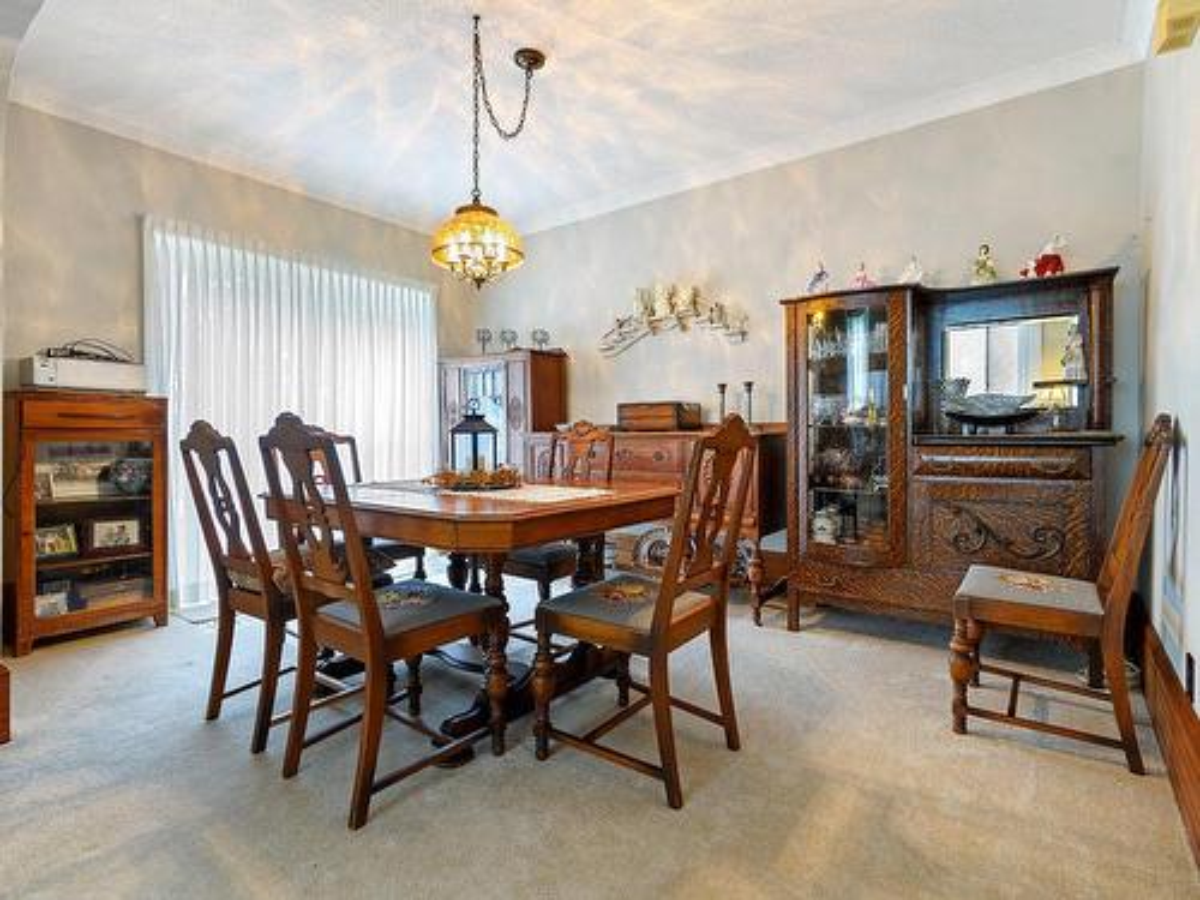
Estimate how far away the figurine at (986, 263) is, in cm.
322.5
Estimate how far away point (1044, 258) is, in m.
3.01
